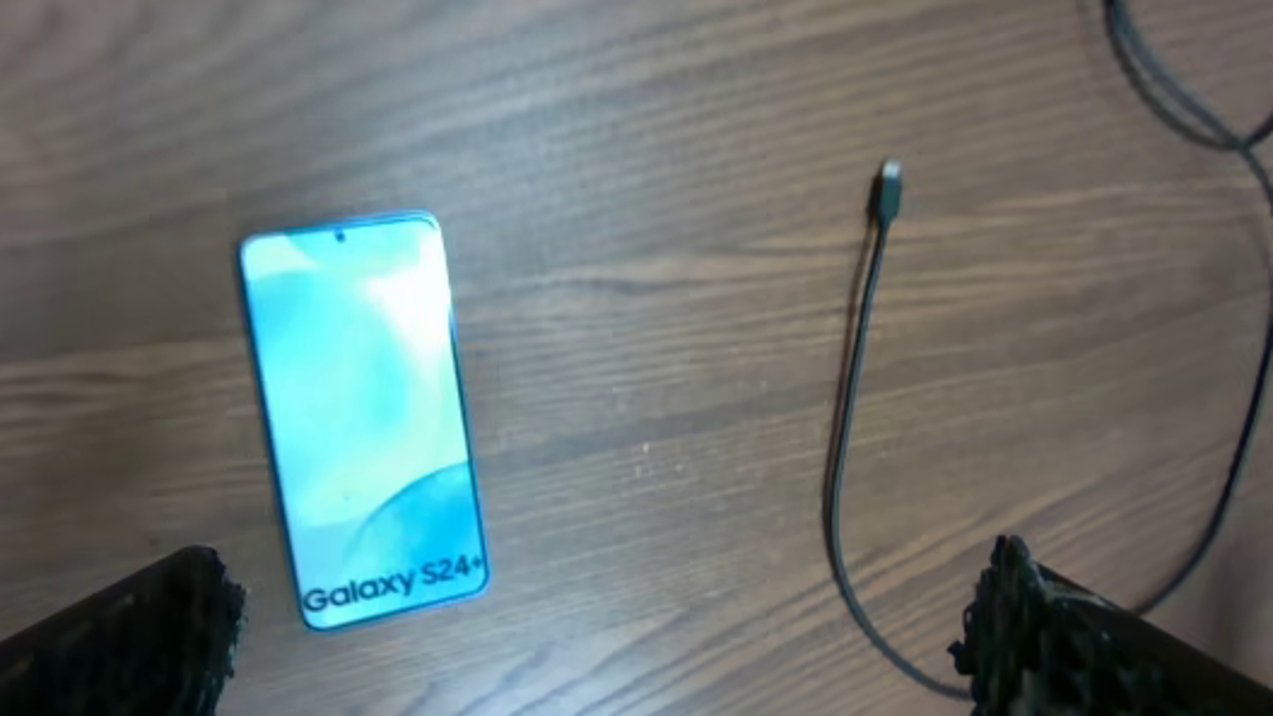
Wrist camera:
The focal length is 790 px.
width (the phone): 7.4 centimetres.
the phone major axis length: 15.6 centimetres.
